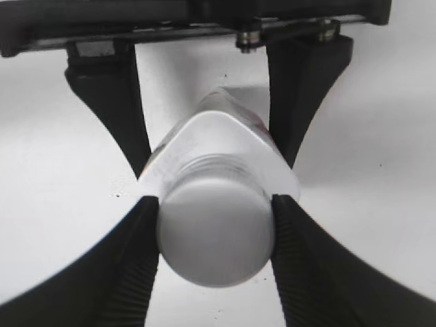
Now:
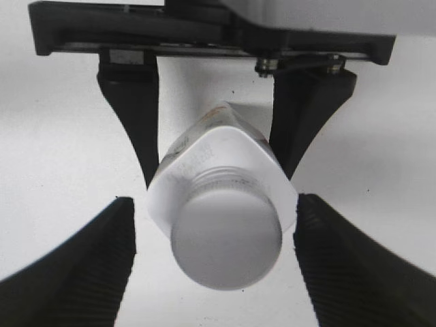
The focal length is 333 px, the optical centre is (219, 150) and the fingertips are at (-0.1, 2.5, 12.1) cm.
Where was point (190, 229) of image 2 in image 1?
[174, 225]
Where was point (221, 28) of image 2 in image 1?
[186, 4]
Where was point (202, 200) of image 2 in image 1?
[184, 193]
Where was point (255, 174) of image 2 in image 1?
[245, 160]
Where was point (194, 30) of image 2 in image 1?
[159, 9]
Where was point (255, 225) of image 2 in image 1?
[244, 216]
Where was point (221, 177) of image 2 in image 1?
[204, 166]
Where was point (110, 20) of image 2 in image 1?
[69, 9]
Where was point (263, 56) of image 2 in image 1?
[243, 30]
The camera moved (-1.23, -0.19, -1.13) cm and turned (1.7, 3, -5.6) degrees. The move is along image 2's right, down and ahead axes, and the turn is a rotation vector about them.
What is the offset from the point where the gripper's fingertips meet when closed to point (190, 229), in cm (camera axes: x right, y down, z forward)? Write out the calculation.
Same point in image 1: (174, 225)
Lens distortion: small
Corrected for the turn = (174, 225) rotated by (-1.7, -3, 5.6) degrees = (148, 230)
Shift in x = 148 - 190 = -42 px
Pixels from centre = 148 - 219 = -71 px
Depth = (focal length * move right - pixels from centre * move ahead) / shift = (333 * (-1.23) - (-71) * (-1.13)) / (-42) = (-409.59 - 80.23) / (-42) = -489.82 / (-42) = 11.7 cm
Right of the camera = (x - centre x) * depth / focal length = (190 - 219) * 11.7 / 333 = -1.0 cm
Down from the camera = (y - centre y) * depth / focal length = (229 - 150) * 11.7 / 333 = 2.8 cm
From the fingertips = (right, down, depth) - fingertips = (-1.0, 2.8, 11.7) - (-0.1, 2.5, 12.1) = (-0.9, 0.3, -0.4) cm
If I closed now, would that point be between the fingertips? yes
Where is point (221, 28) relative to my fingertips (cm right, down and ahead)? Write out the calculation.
Same point in image 1: (186, 4)
Lens distortion: small
Corrected for the turn = (186, 4) rotated by (-1.7, -3, 5.6) degrees = (183, 12)
Shift in x = 183 - 221 = -38 px
Pixels from centre = 183 - 219 = -36 px
Depth = (focal length * move right - pixels from centre * move ahead) / shift = (333 * (-1.23) - (-36) * (-1.13)) / (-38) = (-409.59 - 40.68) / (-38) = -450.27 / (-38) = 11.8 cm
Right of the camera = (x - centre x) * depth / focal length = (221 - 219) * 11.8 / 333 = 0.1 cm
Down from the camera = (y - centre y) * depth / focal length = (28 - 150) * 11.8 / 333 = -4.3 cm
From the fingertips = (right, down, depth) - fingertips = (0.1, -4.3, 11.8) - (-0.1, 2.5, 12.1) = (0.2, -6.8, -0.3) cm
If I closed now, would that point be between the fingertips? no
